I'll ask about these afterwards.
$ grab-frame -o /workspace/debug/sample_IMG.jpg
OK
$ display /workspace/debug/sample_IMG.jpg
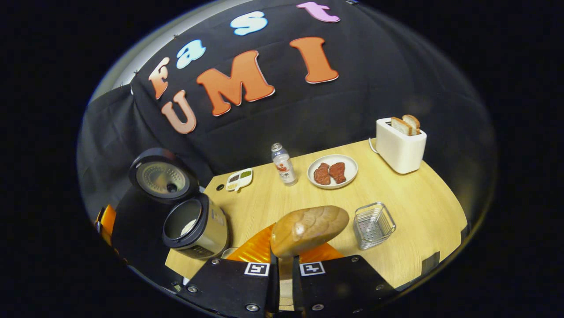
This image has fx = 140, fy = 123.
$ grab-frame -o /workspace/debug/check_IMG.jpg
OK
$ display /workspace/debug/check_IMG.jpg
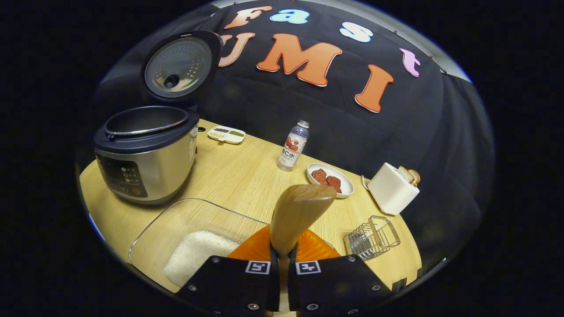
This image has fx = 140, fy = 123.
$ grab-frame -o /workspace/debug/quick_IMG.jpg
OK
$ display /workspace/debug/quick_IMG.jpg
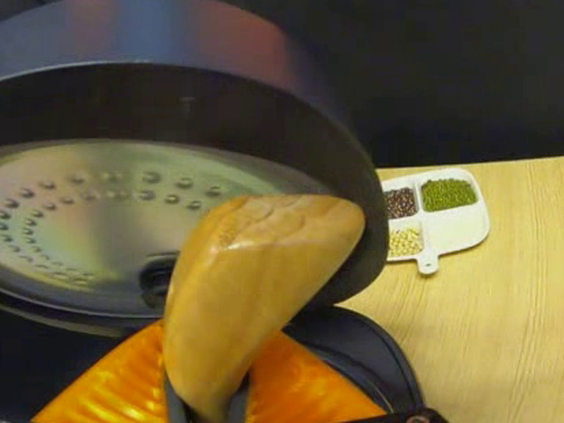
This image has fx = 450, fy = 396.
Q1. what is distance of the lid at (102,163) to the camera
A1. 14.1 centimeters

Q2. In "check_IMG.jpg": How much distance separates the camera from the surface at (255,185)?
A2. 36.9 centimeters

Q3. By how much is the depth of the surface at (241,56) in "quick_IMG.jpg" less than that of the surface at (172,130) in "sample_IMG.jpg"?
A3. 62.0 centimeters

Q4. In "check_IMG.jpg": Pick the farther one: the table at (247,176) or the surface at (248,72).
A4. the surface at (248,72)

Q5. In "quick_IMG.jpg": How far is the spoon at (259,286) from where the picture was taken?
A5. 8.9 centimeters

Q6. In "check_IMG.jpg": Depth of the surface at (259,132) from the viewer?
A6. 71.6 centimeters

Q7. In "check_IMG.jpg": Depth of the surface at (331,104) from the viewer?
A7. 59.5 centimeters

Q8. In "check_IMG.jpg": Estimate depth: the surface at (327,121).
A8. 63.8 centimeters

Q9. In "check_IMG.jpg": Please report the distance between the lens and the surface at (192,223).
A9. 19.5 centimeters

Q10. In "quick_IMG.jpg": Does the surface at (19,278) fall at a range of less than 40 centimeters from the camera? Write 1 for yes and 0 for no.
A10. 1

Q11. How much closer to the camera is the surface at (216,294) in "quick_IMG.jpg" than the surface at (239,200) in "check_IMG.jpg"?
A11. 21.1 centimeters

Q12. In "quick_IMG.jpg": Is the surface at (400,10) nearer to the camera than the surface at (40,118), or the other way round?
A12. the surface at (40,118)

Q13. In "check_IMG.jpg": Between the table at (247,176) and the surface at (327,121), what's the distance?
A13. 48.0 centimeters

